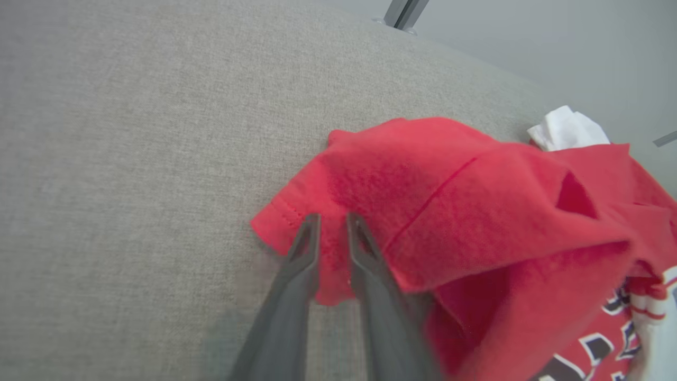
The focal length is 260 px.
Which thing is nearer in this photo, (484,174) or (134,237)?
(484,174)

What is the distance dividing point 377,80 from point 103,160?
0.600ft

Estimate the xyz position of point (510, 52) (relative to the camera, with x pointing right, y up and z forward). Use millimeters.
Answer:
(401, 352, 587)

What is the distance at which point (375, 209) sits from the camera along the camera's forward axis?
0.092 m

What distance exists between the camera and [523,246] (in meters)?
0.063

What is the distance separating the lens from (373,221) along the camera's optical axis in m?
0.093

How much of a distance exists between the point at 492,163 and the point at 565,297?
0.040 m

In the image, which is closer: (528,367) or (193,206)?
(528,367)

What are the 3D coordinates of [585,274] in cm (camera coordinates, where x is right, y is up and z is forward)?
(6.2, -1.8, 6.2)

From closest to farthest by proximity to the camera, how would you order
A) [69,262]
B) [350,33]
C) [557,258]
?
1. [557,258]
2. [69,262]
3. [350,33]

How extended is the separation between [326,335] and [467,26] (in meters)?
0.667

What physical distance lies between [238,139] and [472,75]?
26.4 centimetres

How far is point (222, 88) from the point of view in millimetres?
151

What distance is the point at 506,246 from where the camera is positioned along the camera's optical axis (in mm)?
66

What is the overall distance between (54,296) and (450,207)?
0.461ft

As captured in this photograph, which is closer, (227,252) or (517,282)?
(517,282)

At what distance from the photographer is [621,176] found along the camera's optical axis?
19.0cm

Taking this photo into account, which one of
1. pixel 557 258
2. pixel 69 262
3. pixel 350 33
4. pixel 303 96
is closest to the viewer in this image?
pixel 557 258

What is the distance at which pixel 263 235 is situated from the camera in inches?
4.28

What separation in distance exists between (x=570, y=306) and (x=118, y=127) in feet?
0.617

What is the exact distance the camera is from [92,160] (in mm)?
111

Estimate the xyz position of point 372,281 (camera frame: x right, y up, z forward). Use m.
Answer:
(0.009, -0.021, 0.070)

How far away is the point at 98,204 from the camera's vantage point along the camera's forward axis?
0.344 feet
